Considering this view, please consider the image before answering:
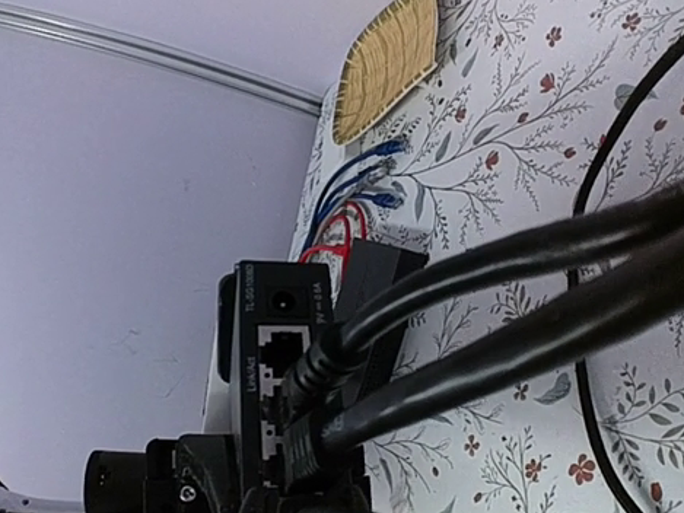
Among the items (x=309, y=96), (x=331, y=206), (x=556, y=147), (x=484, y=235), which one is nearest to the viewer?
(x=556, y=147)

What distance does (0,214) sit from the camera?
628mm

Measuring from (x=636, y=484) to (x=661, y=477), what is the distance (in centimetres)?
1.4

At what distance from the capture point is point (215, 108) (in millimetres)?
784

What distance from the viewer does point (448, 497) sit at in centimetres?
31.5

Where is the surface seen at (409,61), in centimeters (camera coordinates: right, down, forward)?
(7.6, -21.3, 51.6)

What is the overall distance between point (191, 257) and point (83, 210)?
0.614ft

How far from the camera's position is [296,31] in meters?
0.648

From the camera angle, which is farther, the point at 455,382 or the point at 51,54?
the point at 51,54

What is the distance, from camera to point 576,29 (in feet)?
0.997

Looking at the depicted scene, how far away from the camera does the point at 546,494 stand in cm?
24.5

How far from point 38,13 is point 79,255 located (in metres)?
0.411

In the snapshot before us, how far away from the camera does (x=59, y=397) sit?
25.76 inches

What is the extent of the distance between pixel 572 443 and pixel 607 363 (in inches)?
1.88

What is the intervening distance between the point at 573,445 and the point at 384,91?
0.452 meters

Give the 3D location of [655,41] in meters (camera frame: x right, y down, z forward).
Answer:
(0.191, -0.127, 0.240)

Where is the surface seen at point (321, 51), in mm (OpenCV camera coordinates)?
(-27, -302, 692)

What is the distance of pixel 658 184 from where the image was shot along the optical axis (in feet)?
0.754

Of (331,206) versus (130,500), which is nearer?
(130,500)

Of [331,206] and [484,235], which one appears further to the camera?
[331,206]

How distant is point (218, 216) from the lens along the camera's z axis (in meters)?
0.779

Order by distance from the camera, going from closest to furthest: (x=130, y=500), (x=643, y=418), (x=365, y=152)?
(x=643, y=418) → (x=130, y=500) → (x=365, y=152)

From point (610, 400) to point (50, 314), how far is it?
721 millimetres
